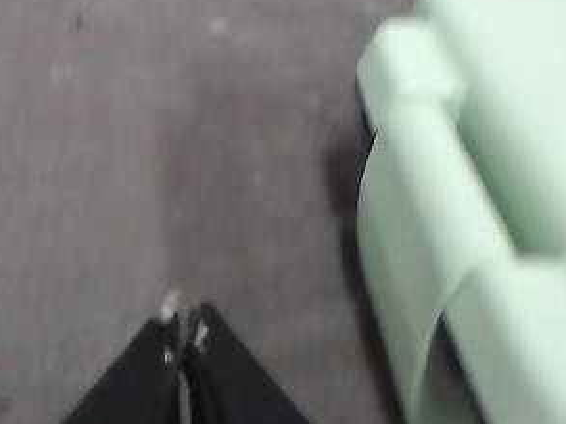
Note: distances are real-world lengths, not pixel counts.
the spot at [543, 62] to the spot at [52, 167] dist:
18.6 centimeters.
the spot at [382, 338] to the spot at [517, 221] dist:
7.5 centimeters.
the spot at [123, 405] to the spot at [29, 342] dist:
19.2 centimeters.
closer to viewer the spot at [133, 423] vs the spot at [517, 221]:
The spot at [133, 423].
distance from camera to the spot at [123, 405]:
9.2 centimeters.
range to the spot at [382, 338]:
29.8 centimeters.
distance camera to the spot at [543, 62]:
28.4 centimeters.
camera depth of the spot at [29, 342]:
27.2 centimeters.
